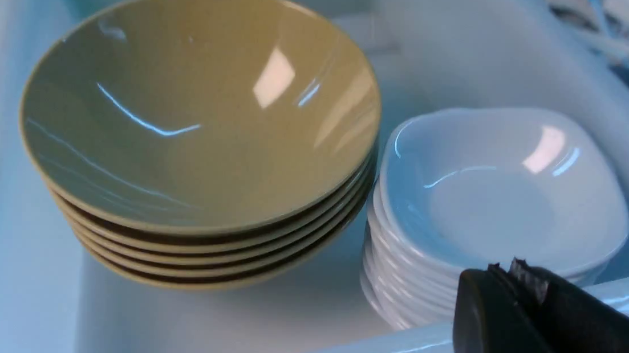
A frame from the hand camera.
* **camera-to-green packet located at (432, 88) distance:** green packet not visible
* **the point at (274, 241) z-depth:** 0.29 metres
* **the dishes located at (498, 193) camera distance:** 0.32 metres
